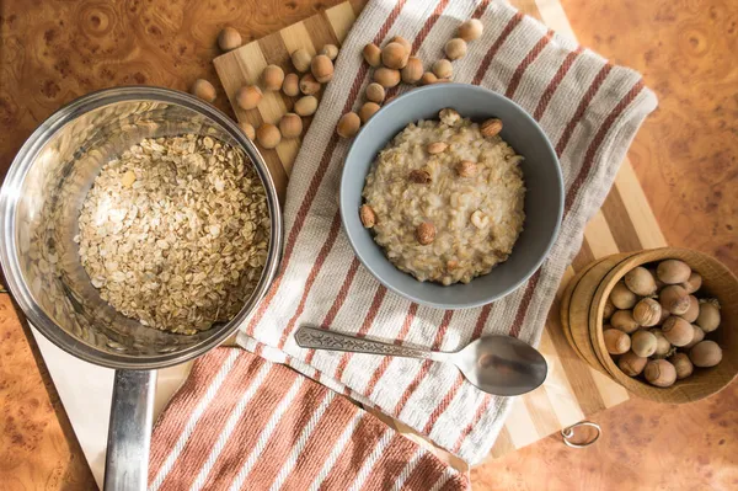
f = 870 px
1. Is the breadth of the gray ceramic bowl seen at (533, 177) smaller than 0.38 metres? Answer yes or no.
Yes
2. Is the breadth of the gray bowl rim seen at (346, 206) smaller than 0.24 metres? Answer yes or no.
Yes
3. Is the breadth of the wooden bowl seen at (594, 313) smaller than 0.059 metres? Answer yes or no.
No
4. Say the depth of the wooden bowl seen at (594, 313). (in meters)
Around 0.605 metres
